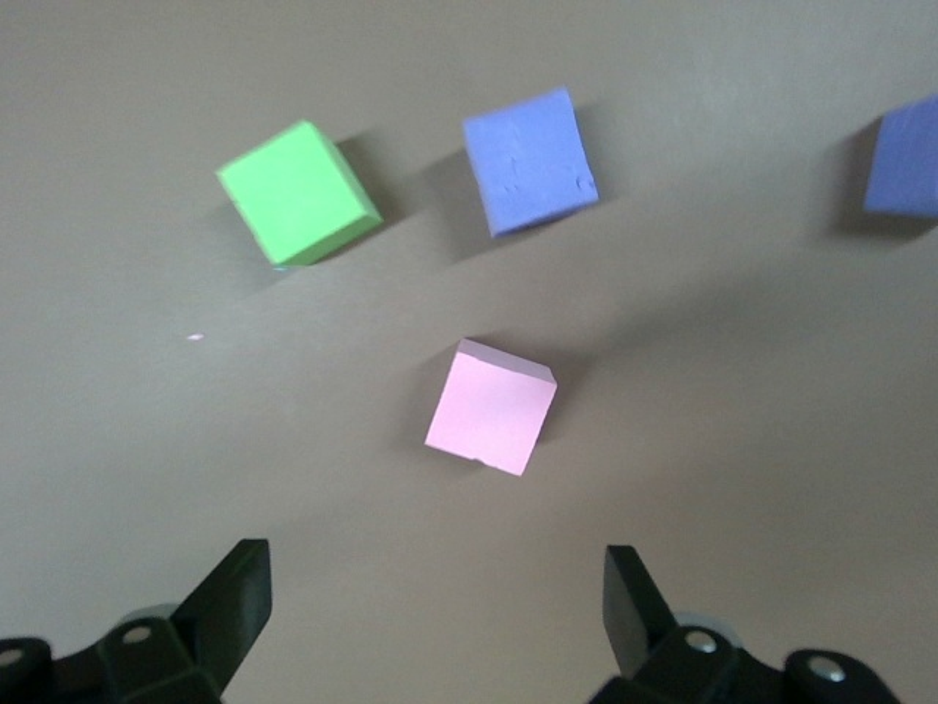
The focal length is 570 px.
Quick one: is the purple block at (525,147) under 25 mm wide? Yes or no?

no

Estimate the distance that separates the pink block at (496,396) and the green cube at (295,189). Give it in mm. A rough figure will do. Digits only.

161

